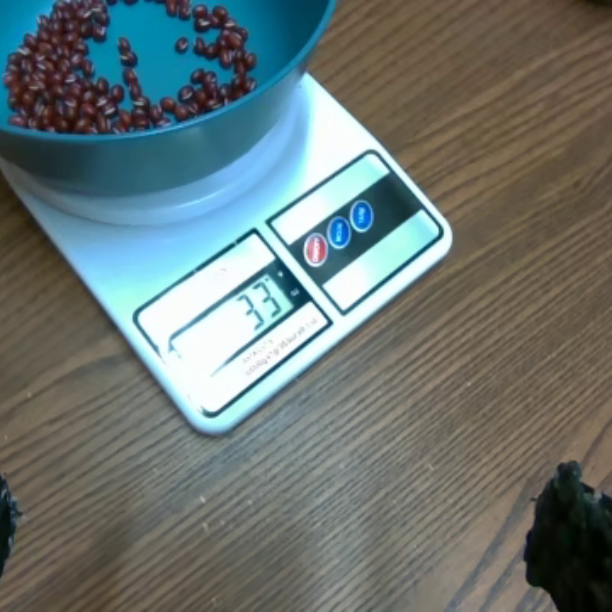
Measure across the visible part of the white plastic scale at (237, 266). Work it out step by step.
True size ≈ 14.9 cm
Edges: (103, 305), (350, 117)
Size in the image = sqrt((350 - 103)^2 + (305 - 117)^2) = 310 px
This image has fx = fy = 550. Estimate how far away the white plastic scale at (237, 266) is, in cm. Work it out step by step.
Depth = focal length * true size / size in the image = 550 * 14.9 / 310 = 26.4 cm
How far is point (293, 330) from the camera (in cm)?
23.9
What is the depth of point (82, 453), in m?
0.23
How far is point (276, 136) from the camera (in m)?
0.26
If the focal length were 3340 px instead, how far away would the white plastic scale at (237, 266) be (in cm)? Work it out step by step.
Depth = focal length * true size / size in the image = 3340 * 14.9 / 310 = 160.5 cm
